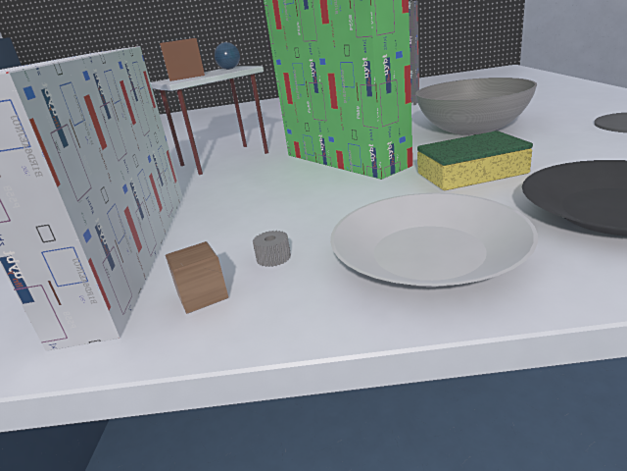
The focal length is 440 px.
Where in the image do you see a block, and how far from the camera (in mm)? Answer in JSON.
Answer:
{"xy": [197, 277], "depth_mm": 337}

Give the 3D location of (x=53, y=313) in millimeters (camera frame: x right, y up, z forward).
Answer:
(-186, -56, 312)

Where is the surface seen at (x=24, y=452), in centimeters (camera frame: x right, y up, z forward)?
(-67.3, -50.6, 102.0)

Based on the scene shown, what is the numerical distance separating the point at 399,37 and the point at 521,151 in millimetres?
191

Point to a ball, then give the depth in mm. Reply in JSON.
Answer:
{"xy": [226, 56], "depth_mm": 677}

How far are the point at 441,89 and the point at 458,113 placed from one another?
0.149 meters

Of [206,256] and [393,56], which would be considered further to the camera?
[393,56]

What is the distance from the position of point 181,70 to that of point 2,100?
1.429 feet

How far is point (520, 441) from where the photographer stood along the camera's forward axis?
45.13 inches

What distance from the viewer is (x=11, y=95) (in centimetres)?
24.8

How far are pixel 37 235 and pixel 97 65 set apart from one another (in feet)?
0.552

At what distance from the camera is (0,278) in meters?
0.445

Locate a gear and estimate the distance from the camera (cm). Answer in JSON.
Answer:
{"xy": [271, 248], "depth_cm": 38.7}

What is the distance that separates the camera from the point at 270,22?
61.2 cm

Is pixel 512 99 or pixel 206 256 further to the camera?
pixel 512 99

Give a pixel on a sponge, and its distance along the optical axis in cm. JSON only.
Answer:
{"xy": [474, 159], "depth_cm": 48.6}

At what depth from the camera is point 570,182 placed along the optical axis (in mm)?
450

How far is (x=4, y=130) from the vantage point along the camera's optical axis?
10.08 inches

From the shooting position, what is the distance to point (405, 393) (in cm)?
133.3

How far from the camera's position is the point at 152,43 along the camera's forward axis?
3.856 ft
